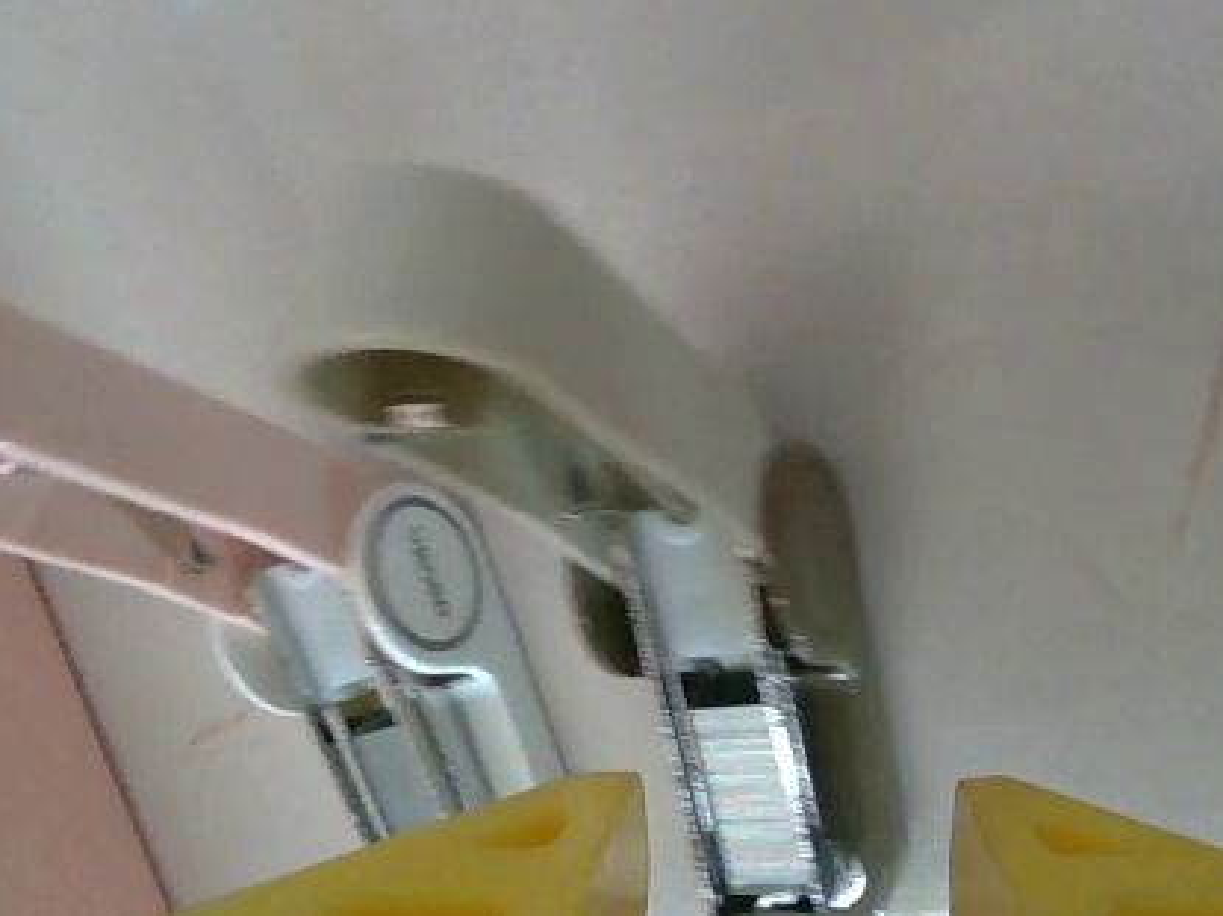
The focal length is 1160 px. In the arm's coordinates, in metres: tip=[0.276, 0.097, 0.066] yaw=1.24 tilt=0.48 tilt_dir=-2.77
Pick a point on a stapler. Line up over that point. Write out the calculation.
Stapler: at (643, 564)
Spot straight below the gripper: (938, 641)
Error right in the image ~ -0.031 m
Error up in the image ~ 0.013 m
Image right, in the arm's axes = (cos(yaw), sin(yaw)) = (cos(1.24), sin(1.24)) = (0.325, 0.946)
Image up, in the arm's axes = (-sin(yaw), cos(yaw)) = (-0.946, 0.325)
Move = error right * image right + error up * image up = -0.031 * (0.325, 0.946) + 0.013 * (-0.946, 0.325) = (-0.022, -0.025) m
Target = tip + move = (0.276, 0.097) + (-0.022, -0.025) = (0.254, 0.072) m
Length of the move = sqrt((-0.022)**2 + (-0.025)**2) = 0.033 m
Already lined up (within 0.02 m)? 0.033 >= 0.02, so no
